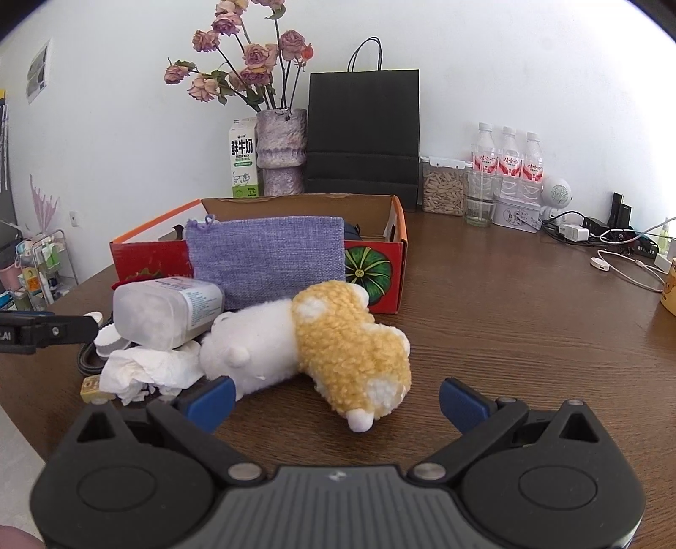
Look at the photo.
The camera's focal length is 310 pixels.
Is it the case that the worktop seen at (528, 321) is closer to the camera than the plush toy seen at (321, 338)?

no

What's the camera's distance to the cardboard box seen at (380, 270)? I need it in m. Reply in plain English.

Relative to the camera, the cardboard box seen at (380, 270) sits at a depth of 0.268 m.

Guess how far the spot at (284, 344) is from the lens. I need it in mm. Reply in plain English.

From where the picture was taken, the spot at (284, 344) is about 188 mm away.

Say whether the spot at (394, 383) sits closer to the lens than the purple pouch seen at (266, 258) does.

yes

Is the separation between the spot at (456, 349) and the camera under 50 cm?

yes

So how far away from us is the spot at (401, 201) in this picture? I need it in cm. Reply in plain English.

From where the picture was taken, the spot at (401, 201) is about 65.6 cm away.

